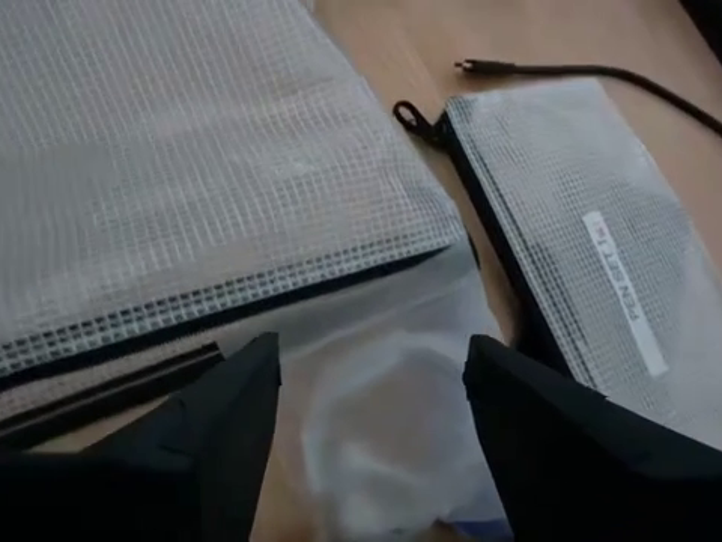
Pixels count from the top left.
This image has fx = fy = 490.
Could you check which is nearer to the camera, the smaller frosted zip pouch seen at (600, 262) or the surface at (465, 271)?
surface at (465, 271)
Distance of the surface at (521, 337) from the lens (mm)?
231
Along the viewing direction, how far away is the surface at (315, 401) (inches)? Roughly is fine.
7
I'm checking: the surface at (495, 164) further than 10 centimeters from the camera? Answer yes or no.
Yes.
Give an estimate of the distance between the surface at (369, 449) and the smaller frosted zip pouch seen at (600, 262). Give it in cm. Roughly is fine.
14
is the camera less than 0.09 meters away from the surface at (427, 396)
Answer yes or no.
No.
